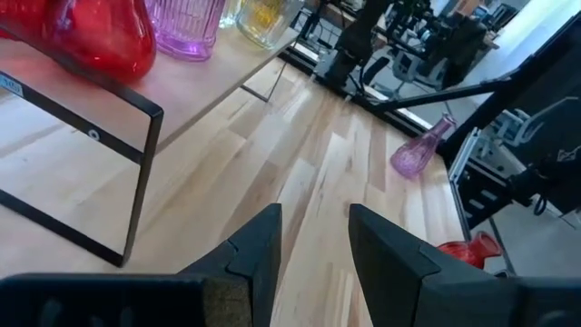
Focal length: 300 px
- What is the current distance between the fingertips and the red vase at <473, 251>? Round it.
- 15 inches
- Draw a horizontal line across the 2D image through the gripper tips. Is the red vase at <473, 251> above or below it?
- below
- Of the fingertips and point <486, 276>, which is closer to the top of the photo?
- the fingertips
